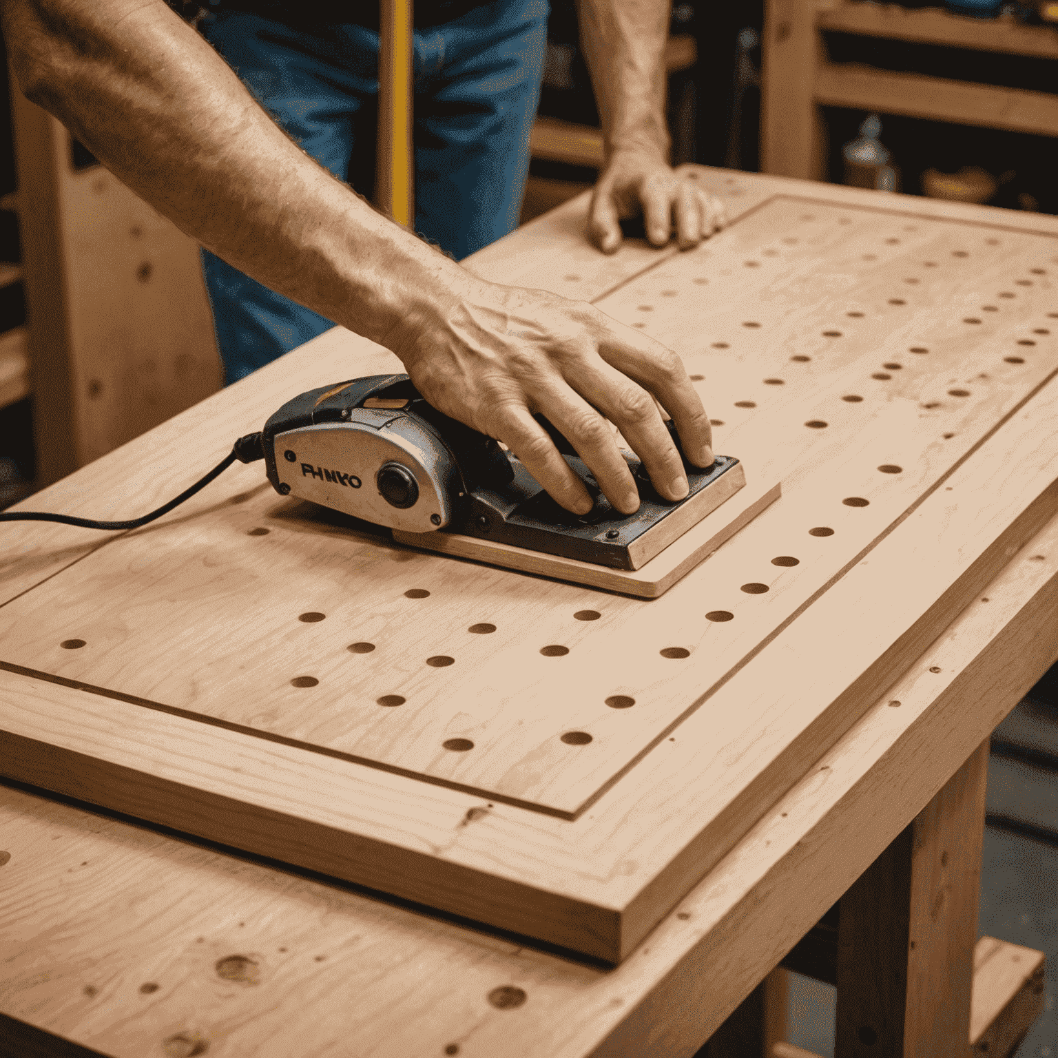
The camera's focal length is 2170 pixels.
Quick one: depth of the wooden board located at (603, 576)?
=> The distance between the lens and the wooden board located at (603, 576) is 1.131 meters.
